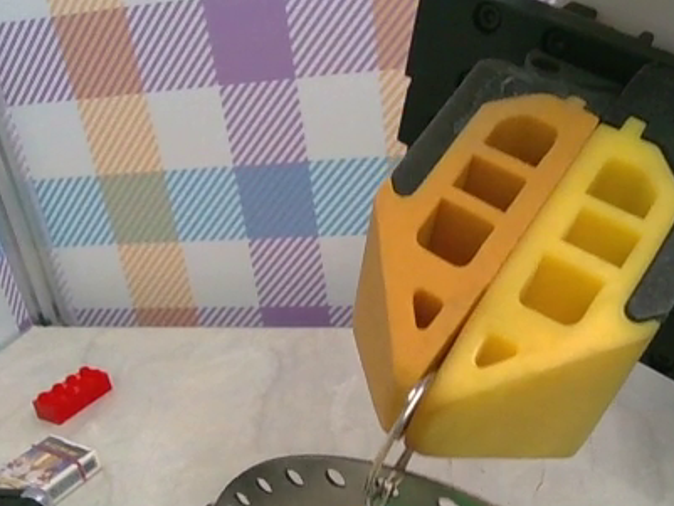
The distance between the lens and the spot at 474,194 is 0.117 m.
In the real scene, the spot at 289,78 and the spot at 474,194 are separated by 0.623 m, point to point.
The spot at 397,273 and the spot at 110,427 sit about 0.546 m from each other.
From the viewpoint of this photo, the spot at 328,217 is 0.758 m away.
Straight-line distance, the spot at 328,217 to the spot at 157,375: 0.255 m.
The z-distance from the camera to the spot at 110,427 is 0.584 m.
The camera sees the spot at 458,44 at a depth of 0.149 m.
